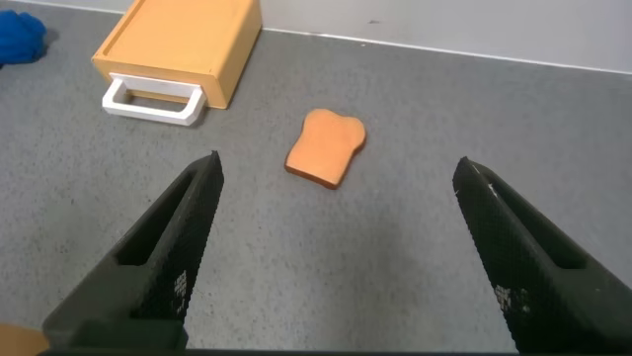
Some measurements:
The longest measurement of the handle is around 15cm.
